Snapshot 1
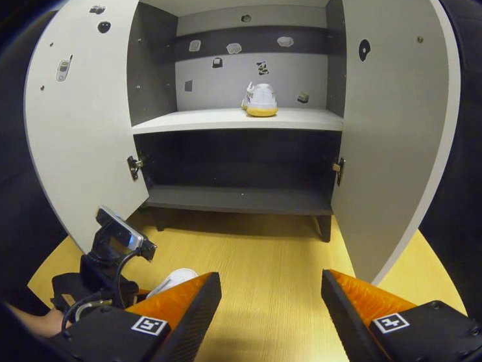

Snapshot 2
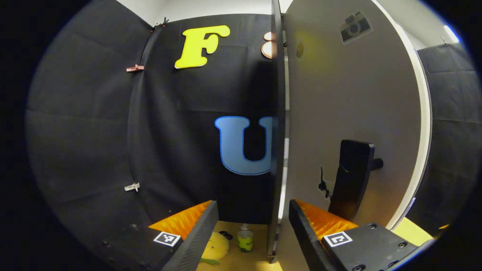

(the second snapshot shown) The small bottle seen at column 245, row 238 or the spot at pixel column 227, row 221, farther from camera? the spot at pixel column 227, row 221
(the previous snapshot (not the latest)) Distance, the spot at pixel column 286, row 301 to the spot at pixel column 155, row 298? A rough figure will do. approximately 35 cm
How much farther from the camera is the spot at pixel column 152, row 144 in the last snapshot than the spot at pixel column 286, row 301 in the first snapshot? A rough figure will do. 35 cm
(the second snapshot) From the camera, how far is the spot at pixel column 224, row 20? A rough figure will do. approximately 65 cm
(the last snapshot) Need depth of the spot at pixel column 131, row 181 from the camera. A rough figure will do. approximately 64 cm
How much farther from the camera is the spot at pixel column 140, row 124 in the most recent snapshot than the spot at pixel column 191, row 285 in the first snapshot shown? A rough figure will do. 56 cm
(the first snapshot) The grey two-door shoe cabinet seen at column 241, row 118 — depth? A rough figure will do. approximately 39 cm
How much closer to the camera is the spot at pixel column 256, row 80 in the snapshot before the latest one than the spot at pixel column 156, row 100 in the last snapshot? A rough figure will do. 11 cm
